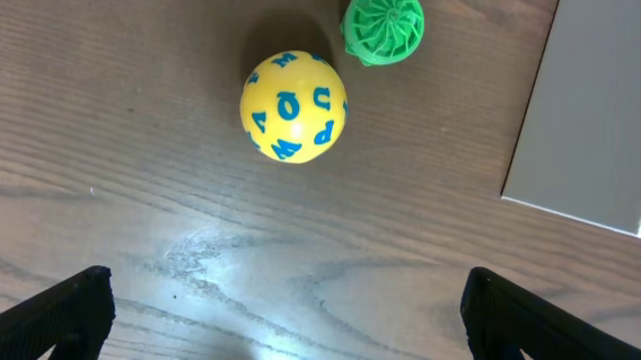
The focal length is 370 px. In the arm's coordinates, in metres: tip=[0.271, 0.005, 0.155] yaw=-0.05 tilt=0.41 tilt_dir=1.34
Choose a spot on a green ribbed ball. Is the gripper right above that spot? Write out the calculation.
Green ribbed ball: at (382, 23)
Going straight down, the gripper lands at: (262, 192)
Gap right in the image ≈ 0.073 m
Gap up in the image ≈ 0.111 m
Image right, in the arm's axes = (cos(yaw), sin(yaw)) = (cos(-0.05), sin(-0.05)) = (0.999, -0.050)
Image up, in the arm's axes = (-sin(yaw), cos(yaw)) = (0.050, 0.999)
Move = gap right · image right + gap up · image up = 0.073 · (0.999, -0.050) + 0.111 · (0.050, 0.999) = (0.078, 0.107) m
New position = tip + move = (0.271, 0.005) + (0.078, 0.107) = (0.349, 0.112) m
Distance to move = √(0.078² + 0.107²) = 0.132 m
Lined up (within 0.02 m)? 0.132 ≥ 0.02, so no
